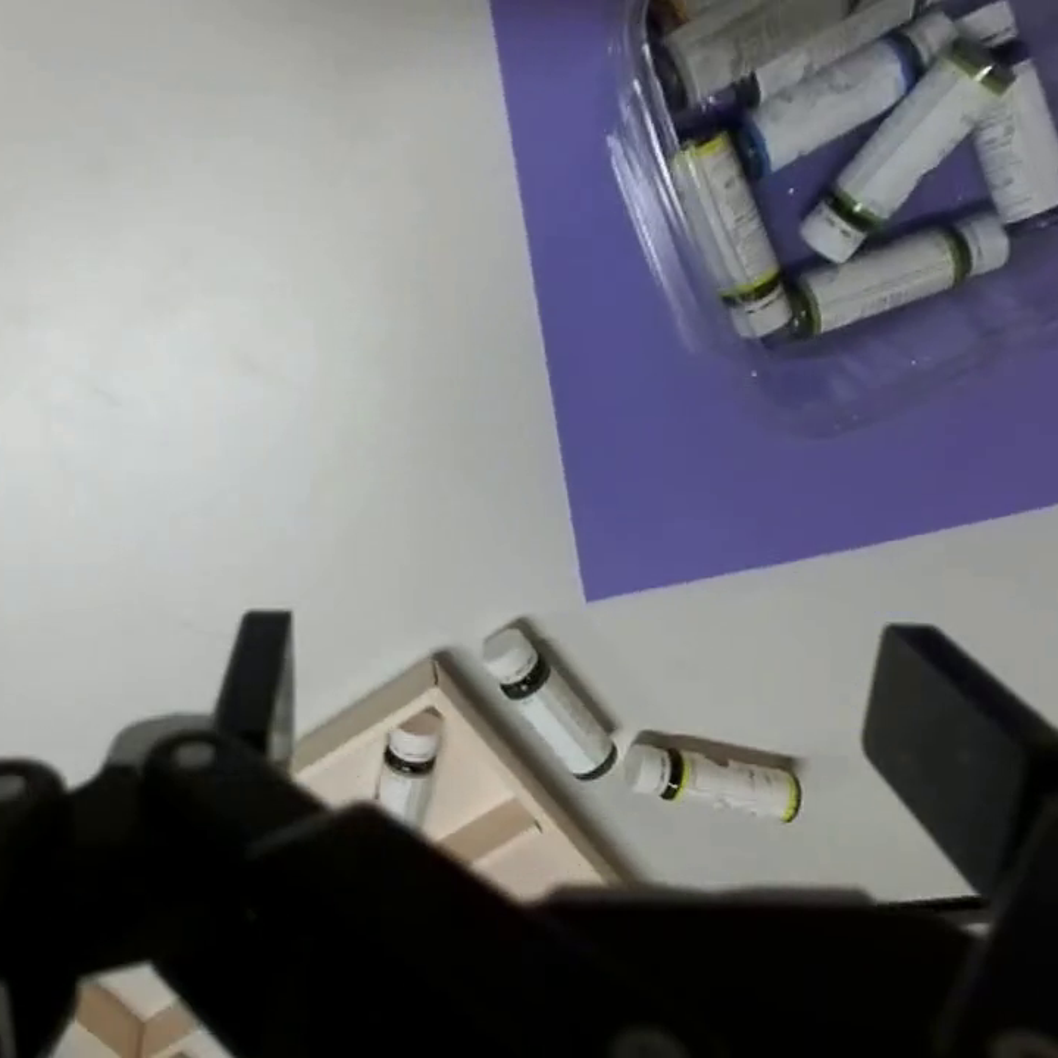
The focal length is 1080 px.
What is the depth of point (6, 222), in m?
0.401
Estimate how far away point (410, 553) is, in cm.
46.1
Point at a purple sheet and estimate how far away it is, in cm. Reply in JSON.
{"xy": [710, 497], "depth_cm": 45.5}
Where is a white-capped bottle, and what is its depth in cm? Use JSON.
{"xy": [540, 692], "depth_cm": 46.6}
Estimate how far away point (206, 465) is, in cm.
44.2
